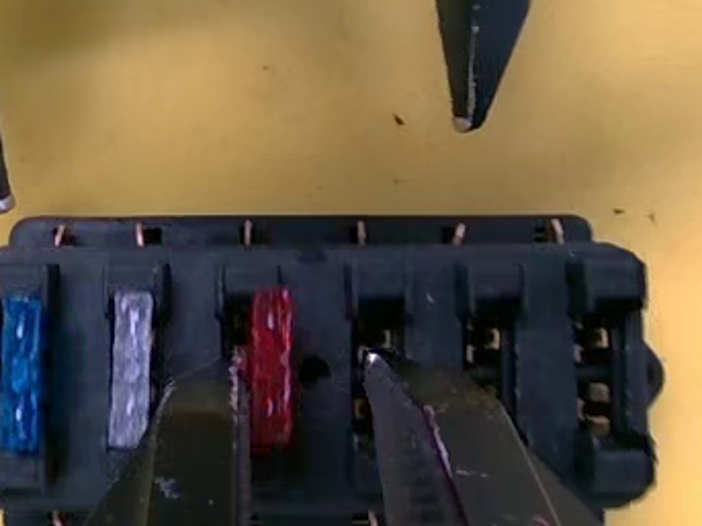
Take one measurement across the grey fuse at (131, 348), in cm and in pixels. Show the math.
Physical size ≈ 2.1 cm
Opposite edges: (128, 447), (134, 292)
Size in pixels = √((134 - 128)² + (447 - 292)²) = 155 px
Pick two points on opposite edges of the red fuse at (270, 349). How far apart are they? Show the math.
Physical size ≈ 2.2 cm
Opposite edges: (270, 287), (270, 449)
Size in pixels = 449 - 287 = 162 px
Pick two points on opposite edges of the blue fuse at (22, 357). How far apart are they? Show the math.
Physical size ≈ 2.2 cm
Opposite edges: (19, 453), (25, 293)
Size in pixels = √((25 - 19)² + (453 - 293)²) = 160 px
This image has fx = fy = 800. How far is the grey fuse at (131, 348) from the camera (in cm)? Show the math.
Distance from the camera = focal length × physical size / size in pixels = 800 × 2.1 / 155 = 10.8 cm
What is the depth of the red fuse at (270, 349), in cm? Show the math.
Distance from the camera = focal length × physical size / size in pixels = 800 × 2.2 / 162 = 10.9 cm
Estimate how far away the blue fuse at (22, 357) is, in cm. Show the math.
Distance from the camera = focal length × physical size / size in pixels = 800 × 2.2 / 160 = 11.0 cm
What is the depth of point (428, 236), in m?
0.126
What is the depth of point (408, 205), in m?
0.135
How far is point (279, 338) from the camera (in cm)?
11.0
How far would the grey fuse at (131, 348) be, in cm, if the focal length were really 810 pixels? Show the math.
Distance from the camera = focal length × physical size / size in pixels = 810 × 2.1 / 155 = 11.0 cm
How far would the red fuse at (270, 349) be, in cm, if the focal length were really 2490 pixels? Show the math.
Distance from the camera = focal length × physical size / size in pixels = 2490 × 2.2 / 162 = 33.8 cm
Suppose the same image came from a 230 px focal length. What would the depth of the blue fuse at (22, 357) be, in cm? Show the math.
Distance from the camera = focal length × physical size / size in pixels = 230 × 2.2 / 160 = 3.2 cm
